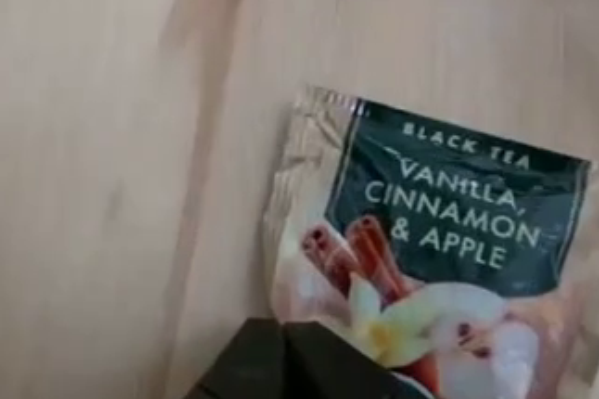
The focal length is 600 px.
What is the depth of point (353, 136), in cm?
11.8
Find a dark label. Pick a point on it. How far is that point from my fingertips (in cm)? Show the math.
Where the fingertips would meet: pixel (278, 335), depth ≈ 10.9 cm
Dark label: pixel (470, 193), depth ≈ 11.8 cm
Forward = object depth − fingertip depth = 11.8 − 10.9 = 0.9 cm
Right of the fingertips ≈ 3.9 cm
Down from the fingertips ≈ -2.6 cm
Straight-line distance = √(forward² + right² + down²) = √(0.9² + 3.9² + (-2.6)²) = 4.8 cm
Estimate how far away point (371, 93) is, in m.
0.13
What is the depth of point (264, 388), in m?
0.07
